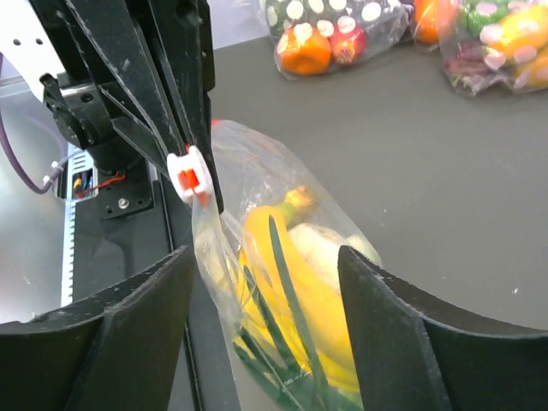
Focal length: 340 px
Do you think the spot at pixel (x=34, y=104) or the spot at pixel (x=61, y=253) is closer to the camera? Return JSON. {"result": "spot at pixel (x=61, y=253)"}
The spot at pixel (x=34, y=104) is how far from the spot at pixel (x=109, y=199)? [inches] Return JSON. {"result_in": 12.4}
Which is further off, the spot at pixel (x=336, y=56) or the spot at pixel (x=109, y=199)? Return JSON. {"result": "spot at pixel (x=336, y=56)"}
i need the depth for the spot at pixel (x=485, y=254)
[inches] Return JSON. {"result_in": 14.5}
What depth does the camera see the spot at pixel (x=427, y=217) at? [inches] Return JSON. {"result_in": 15.8}
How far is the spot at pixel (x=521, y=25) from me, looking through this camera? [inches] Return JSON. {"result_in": 16.9}
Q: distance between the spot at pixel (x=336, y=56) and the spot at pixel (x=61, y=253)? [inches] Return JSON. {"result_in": 19.4}
